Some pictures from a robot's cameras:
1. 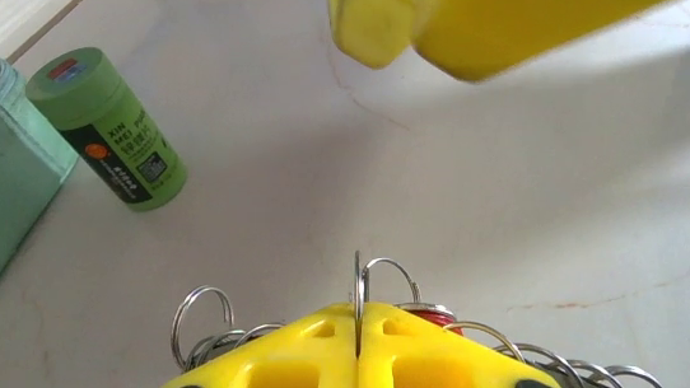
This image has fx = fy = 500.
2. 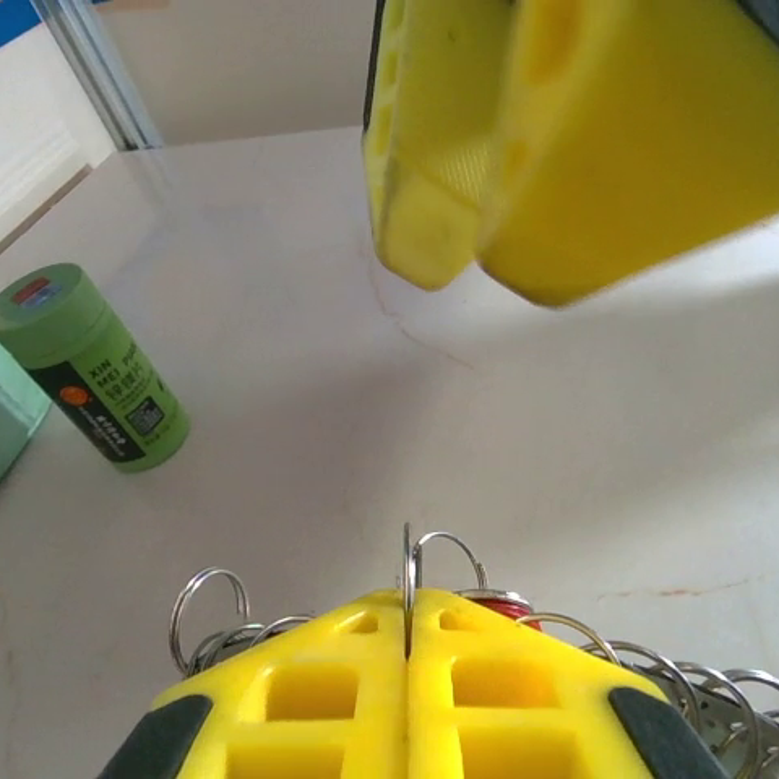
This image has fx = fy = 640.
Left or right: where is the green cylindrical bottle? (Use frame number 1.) left
